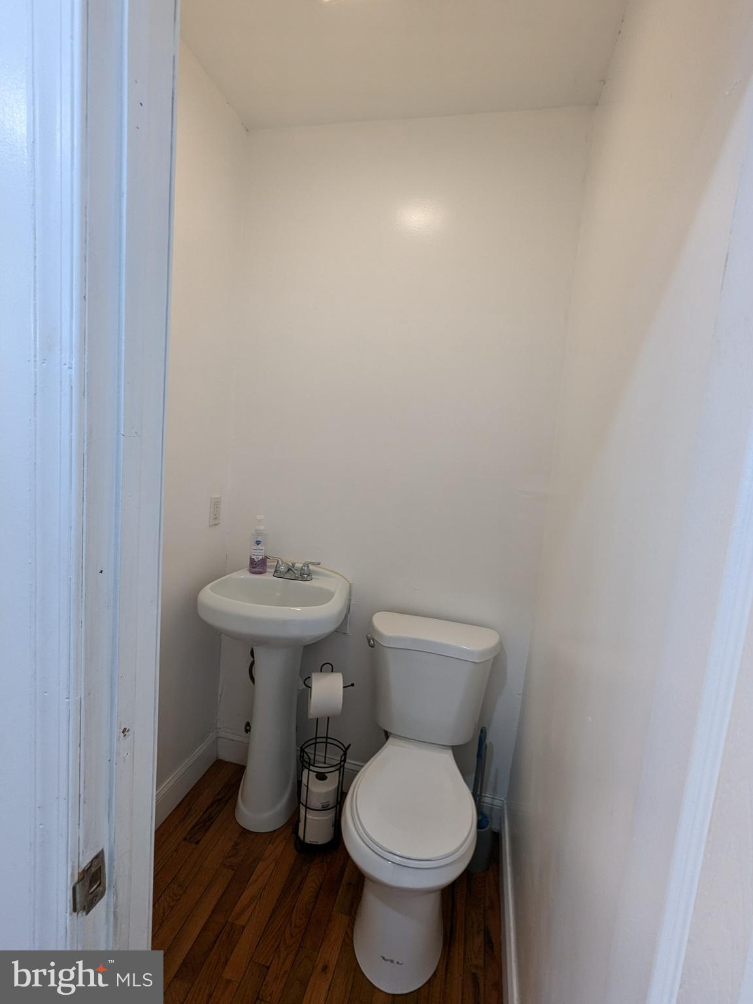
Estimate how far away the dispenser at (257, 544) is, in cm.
171.3
